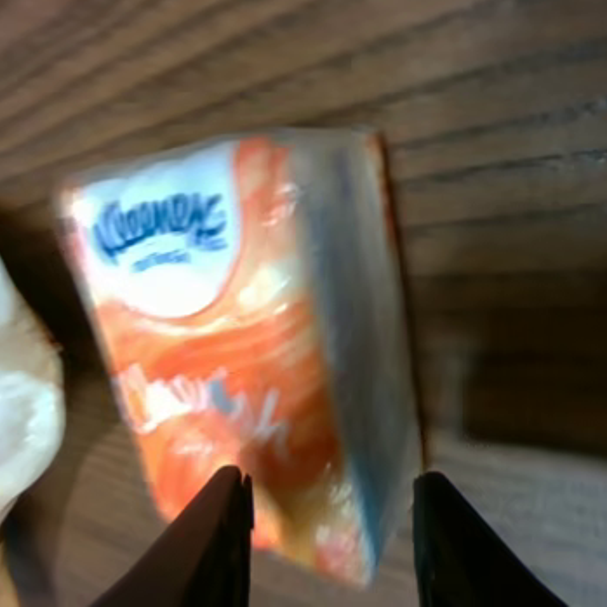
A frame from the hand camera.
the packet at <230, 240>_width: 5.4 centimetres
